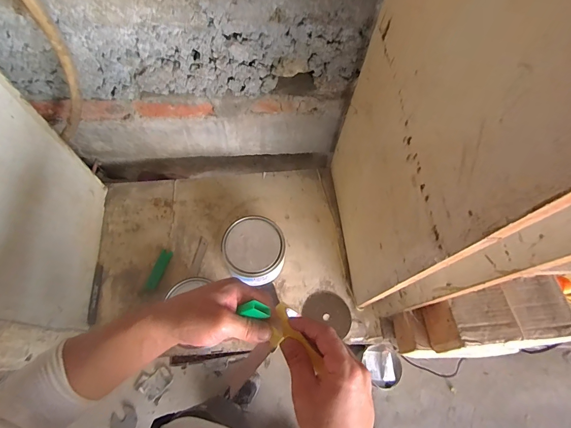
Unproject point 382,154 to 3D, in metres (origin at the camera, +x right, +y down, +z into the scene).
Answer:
(0.144, -0.089, 0.504)

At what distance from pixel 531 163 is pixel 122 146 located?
2.660 ft

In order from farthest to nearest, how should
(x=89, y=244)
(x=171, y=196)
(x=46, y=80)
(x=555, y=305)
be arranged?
(x=171, y=196), (x=89, y=244), (x=46, y=80), (x=555, y=305)

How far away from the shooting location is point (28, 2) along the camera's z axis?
1.272ft

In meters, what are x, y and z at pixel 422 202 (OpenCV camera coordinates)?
(0.157, -0.013, 0.395)

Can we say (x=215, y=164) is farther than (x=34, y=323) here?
Yes

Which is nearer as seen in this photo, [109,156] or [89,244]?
[89,244]

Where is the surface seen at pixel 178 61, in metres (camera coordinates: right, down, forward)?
(-0.196, -0.279, 0.588)

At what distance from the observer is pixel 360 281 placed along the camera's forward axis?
2.271ft

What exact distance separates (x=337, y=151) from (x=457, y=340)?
44.7 centimetres

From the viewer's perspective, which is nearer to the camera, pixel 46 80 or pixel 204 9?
pixel 204 9

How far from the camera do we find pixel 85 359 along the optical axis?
1.058 ft

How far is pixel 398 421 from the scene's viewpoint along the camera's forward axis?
4.104 feet

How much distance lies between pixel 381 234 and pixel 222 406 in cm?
44.9

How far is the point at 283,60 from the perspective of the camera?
1.994 feet

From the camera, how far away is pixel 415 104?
1.312ft

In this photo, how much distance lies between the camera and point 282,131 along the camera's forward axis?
78.8cm

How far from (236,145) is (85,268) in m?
0.441

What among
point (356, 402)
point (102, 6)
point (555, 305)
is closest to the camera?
point (356, 402)

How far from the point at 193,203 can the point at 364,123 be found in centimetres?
45.4

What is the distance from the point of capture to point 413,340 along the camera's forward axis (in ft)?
1.992

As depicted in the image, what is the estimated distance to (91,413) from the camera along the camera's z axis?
1147 millimetres

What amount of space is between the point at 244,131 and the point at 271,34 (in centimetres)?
25.9
